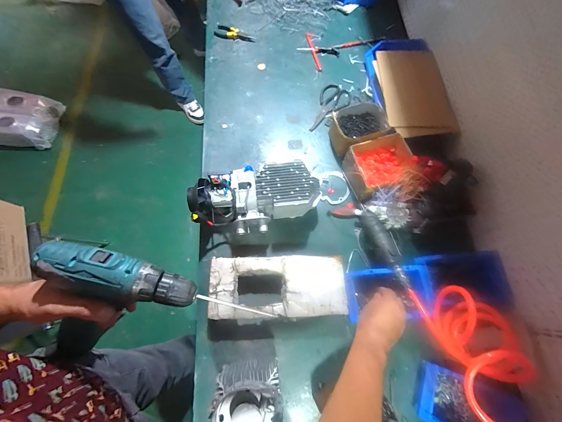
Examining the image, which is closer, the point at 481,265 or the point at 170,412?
the point at 481,265

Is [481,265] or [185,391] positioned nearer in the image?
[481,265]

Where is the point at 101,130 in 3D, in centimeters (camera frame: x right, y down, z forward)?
(-112.7, -50.6, 157.8)

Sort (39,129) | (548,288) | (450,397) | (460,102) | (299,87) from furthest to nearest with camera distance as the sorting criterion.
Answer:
(39,129), (299,87), (460,102), (450,397), (548,288)

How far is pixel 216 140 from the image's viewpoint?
0.79 metres

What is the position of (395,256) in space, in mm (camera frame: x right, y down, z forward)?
(268, 107, 588)

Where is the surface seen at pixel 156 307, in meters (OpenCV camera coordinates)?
(-0.619, 0.481, 1.252)

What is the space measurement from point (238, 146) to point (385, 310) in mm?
604

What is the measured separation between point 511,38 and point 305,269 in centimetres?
71.6

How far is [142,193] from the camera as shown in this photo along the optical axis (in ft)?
5.12

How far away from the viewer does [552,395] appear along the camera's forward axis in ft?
1.64

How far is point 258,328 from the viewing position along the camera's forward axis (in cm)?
62.9

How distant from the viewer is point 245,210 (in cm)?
62.8

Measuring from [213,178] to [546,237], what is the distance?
28.64 inches

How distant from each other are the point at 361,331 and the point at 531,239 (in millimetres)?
419

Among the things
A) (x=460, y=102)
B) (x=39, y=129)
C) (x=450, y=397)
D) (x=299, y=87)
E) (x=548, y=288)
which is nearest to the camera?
(x=548, y=288)

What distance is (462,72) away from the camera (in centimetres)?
70.9

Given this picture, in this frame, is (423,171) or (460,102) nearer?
(423,171)

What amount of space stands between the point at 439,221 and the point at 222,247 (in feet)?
1.95

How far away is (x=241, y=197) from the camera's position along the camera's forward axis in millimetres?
614

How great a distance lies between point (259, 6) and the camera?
1010 millimetres

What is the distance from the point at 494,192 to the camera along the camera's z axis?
2.023ft

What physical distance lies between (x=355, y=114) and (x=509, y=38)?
1.206 feet
